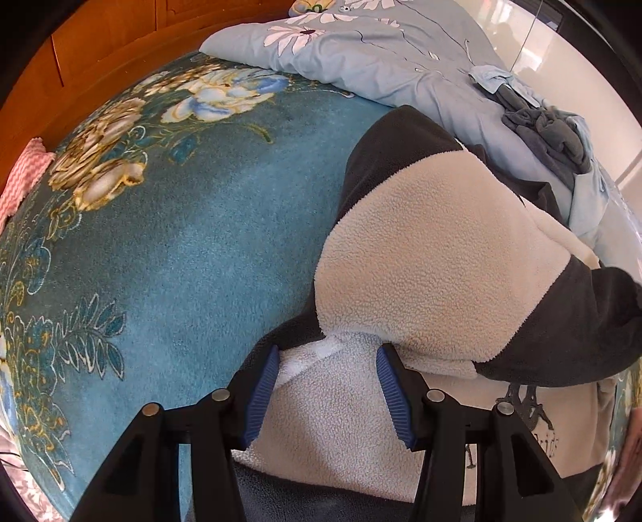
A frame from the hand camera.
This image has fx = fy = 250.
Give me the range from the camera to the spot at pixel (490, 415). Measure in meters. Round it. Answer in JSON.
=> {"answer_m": 0.06}
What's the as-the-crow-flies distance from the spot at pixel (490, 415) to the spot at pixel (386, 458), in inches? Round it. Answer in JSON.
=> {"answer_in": 3}
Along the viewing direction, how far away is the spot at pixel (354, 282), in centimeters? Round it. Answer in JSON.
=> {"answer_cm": 11}
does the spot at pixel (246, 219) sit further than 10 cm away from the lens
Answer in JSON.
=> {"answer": true}
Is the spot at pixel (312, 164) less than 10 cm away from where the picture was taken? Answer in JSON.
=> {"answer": false}
